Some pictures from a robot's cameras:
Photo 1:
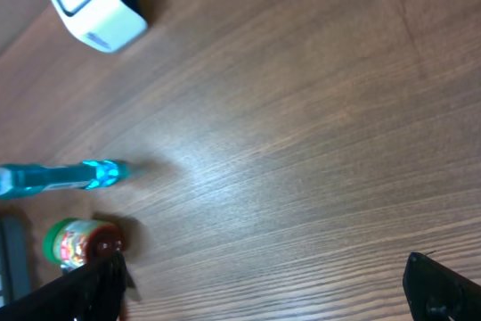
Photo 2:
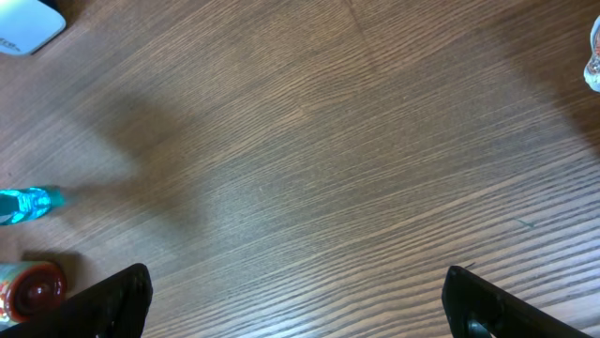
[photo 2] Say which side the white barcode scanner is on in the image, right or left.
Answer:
left
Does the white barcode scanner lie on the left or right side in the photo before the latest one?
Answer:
left
